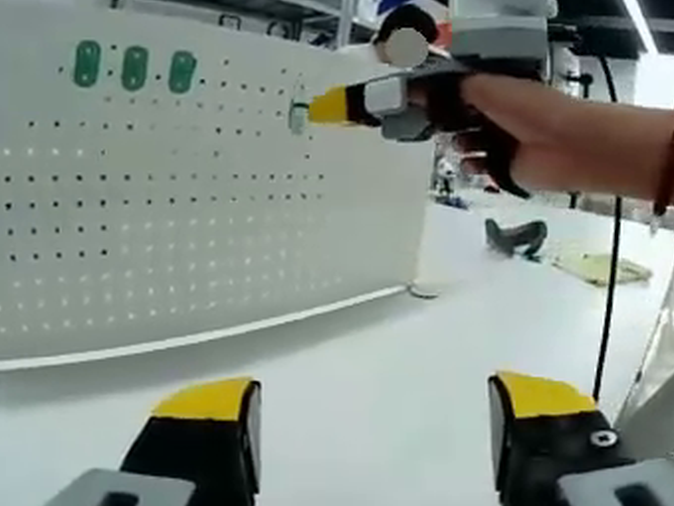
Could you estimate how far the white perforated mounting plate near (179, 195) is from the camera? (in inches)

Roughly 17.0 inches.

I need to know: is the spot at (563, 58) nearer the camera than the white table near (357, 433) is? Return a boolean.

false

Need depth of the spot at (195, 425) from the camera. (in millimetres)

Roughly 88 millimetres.

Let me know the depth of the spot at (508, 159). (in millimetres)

Roughly 249 millimetres.

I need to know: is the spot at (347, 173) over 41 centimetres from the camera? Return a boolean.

true

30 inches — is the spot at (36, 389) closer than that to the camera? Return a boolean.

true

